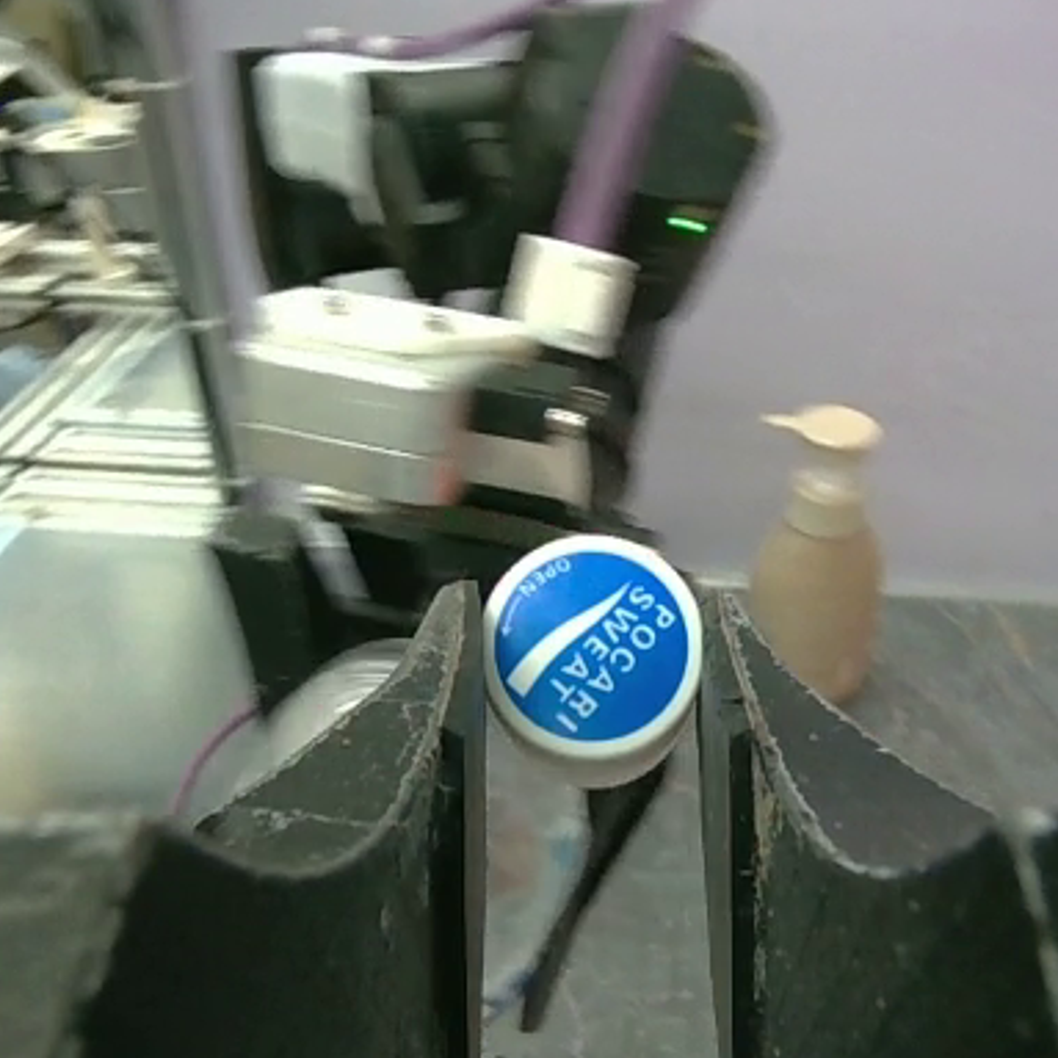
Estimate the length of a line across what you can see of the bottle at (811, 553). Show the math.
Real size: about 7.4 cm
Endpoints: (761, 548), (880, 560)
Size in the image = sqrt((880 - 761)^2 + (560 - 548)^2) = 120 px
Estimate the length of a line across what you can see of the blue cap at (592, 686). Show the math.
Real size: about 3.1 cm
Endpoints: (592, 537), (592, 785)
Size in the image = 785 - 537 = 248 px
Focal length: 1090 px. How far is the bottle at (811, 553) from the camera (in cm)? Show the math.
Depth = focal length * real size / size in the image = 1090 * 7.4 / 120 = 67.2 cm
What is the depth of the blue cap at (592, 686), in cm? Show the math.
Depth = focal length * real size / size in the image = 1090 * 3.1 / 248 = 13.6 cm
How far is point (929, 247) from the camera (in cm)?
75.8
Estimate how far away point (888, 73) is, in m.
0.699
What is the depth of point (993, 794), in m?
0.670
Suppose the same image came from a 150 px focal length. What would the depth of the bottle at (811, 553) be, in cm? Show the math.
Depth = focal length * real size / size in the image = 150 * 7.4 / 120 = 9.2 cm
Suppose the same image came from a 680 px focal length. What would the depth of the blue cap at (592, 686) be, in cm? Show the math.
Depth = focal length * real size / size in the image = 680 * 3.1 / 248 = 8.5 cm
